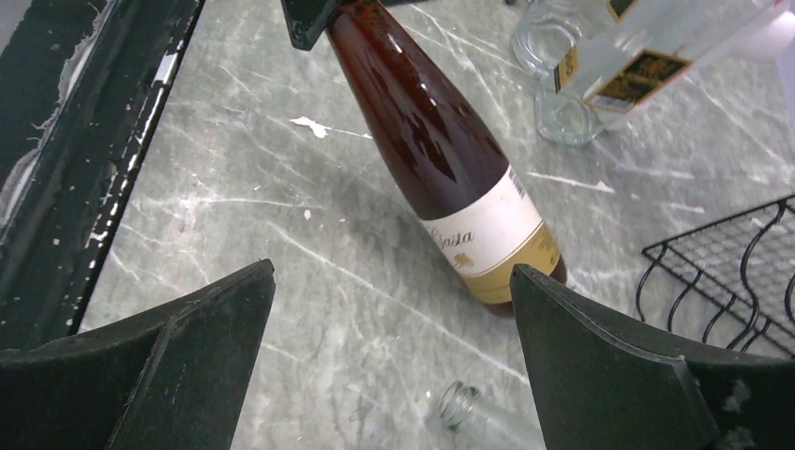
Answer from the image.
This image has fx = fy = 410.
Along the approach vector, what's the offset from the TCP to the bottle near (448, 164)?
4.2 inches
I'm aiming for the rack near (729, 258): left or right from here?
right
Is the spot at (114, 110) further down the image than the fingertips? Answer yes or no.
no
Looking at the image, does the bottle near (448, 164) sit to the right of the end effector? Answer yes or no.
yes
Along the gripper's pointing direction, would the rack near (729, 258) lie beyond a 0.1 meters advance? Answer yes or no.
yes
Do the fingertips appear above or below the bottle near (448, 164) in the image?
below
